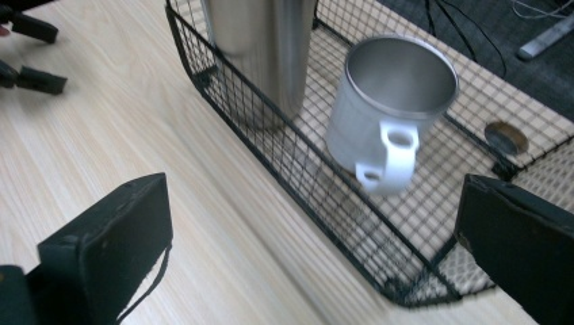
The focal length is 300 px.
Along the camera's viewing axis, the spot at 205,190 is 28.8 cm out.
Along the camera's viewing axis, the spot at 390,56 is 24.2 cm out.
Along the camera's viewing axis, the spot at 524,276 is 6.6 cm out.
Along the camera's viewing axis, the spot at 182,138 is 31.6 cm out.
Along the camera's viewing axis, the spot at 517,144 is 33.2 cm out.
